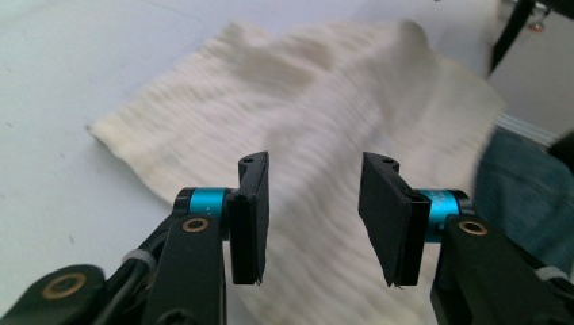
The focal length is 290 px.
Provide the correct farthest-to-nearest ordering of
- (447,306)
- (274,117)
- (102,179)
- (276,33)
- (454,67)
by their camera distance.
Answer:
(276,33), (454,67), (274,117), (102,179), (447,306)

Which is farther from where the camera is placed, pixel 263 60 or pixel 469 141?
pixel 263 60

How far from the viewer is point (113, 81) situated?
0.821ft

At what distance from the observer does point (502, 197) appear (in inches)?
12.15

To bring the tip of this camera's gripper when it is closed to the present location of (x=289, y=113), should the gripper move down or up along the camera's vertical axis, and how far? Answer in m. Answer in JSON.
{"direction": "up", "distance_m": 0.044}

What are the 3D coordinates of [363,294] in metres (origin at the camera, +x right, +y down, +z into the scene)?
(0.041, 0.070, 0.154)

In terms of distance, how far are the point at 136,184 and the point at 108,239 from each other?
3.7cm

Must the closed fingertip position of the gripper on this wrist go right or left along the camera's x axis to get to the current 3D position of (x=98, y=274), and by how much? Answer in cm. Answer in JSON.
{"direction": "left", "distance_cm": 4.7}

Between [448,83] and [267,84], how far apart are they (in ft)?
0.55

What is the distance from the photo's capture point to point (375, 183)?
0.09 meters

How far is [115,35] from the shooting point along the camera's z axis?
0.29 m

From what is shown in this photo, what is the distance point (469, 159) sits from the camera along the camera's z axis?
0.22 m

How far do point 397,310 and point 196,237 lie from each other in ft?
0.43

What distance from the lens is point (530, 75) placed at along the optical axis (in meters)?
1.05

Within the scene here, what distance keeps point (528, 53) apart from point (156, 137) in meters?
1.30

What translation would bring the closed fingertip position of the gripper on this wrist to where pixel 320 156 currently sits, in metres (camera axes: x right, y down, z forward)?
(0.012, -0.010, 0.082)

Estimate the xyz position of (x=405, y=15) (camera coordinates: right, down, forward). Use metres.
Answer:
(0.146, -0.179, 0.356)

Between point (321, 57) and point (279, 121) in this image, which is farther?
point (321, 57)

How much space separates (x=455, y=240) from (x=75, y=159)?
0.743 feet

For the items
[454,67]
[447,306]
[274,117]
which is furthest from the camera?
[454,67]

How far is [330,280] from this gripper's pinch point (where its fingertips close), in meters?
0.07

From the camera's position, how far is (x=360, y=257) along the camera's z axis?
16.7 cm

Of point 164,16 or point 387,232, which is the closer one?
point 387,232

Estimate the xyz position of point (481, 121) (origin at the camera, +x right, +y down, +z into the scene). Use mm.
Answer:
(164, -34, 244)

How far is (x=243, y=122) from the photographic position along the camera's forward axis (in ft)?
0.75

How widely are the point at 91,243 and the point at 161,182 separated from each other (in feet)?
0.17

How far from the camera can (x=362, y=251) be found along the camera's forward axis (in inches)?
6.68
